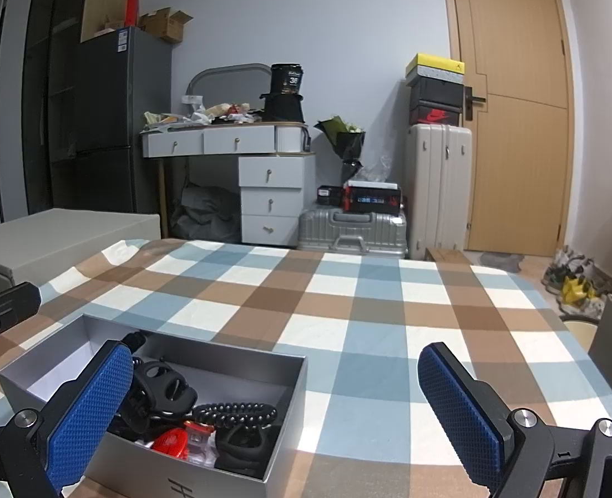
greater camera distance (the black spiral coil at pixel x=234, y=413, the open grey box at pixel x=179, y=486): the black spiral coil
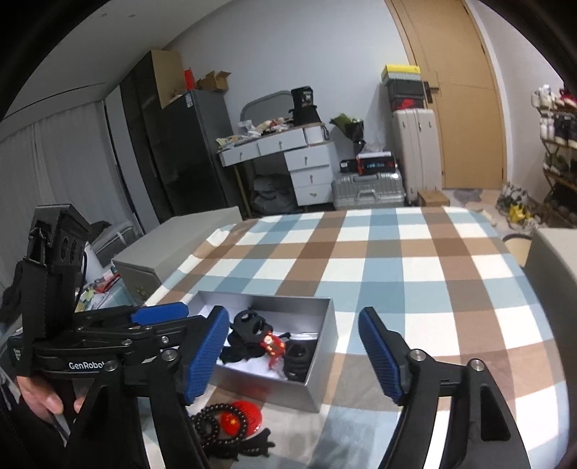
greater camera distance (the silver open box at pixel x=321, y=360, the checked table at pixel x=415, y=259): the checked table
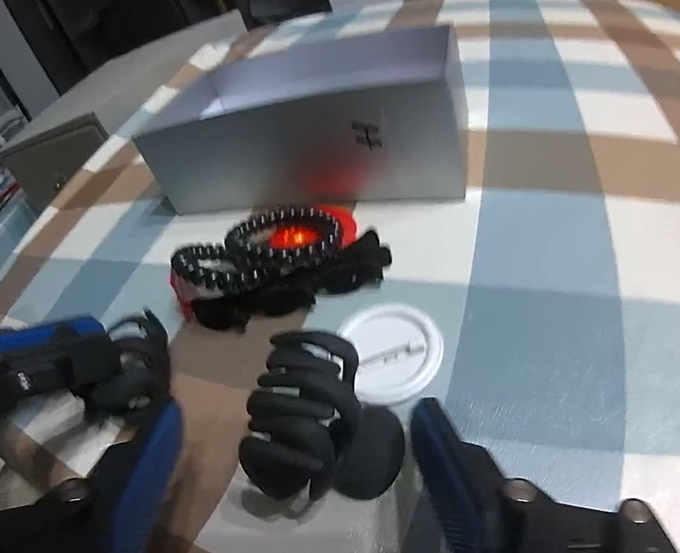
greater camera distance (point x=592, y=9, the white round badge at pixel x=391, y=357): point x=592, y=9
